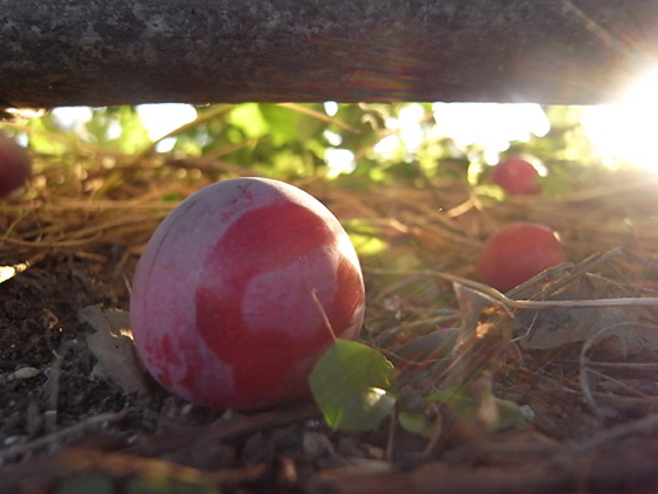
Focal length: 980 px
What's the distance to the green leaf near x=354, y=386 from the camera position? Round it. Seen from the camera, the green leaf near x=354, y=386 lies at a depth of 5 inches.
